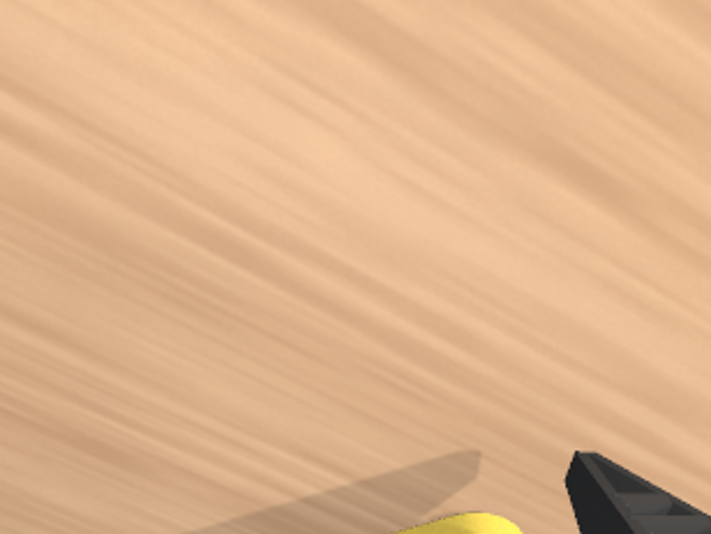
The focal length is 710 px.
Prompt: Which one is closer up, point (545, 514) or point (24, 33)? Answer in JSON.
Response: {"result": "point (24, 33)"}

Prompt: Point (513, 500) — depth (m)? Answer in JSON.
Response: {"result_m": 0.137}

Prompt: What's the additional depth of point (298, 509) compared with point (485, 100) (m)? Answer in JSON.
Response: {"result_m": 0.038}

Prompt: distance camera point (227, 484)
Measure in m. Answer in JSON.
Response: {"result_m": 0.133}

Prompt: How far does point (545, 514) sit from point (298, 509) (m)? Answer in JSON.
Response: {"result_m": 0.048}

